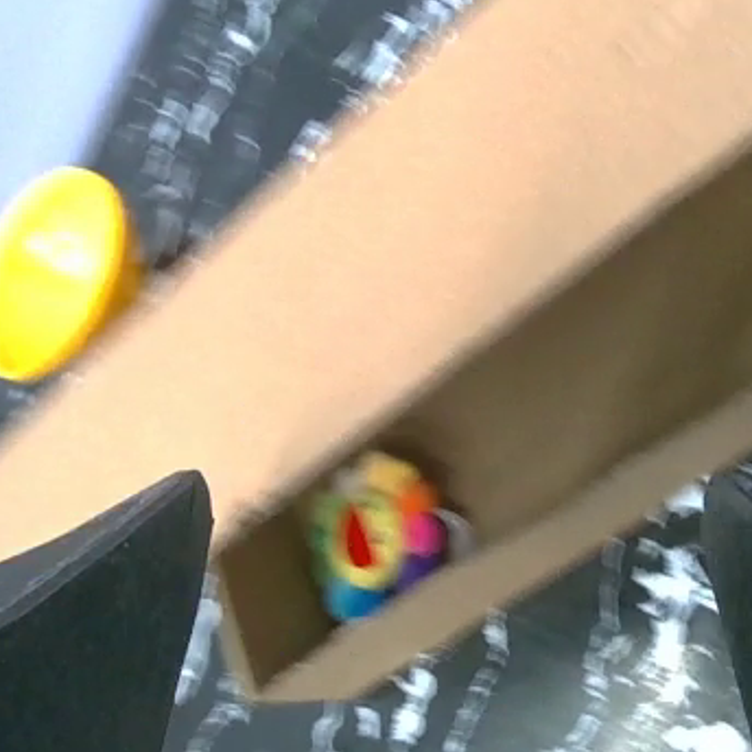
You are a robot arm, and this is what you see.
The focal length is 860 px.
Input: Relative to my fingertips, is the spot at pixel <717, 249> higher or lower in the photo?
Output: In the photo, the spot at pixel <717, 249> appears higher than the fingertips.
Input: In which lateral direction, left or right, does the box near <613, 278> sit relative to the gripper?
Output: Right, I think.
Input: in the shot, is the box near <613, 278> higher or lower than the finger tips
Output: The box near <613, 278> is higher in the shot.
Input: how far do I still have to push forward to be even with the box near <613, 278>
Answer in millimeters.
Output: I'd say 168 mm.
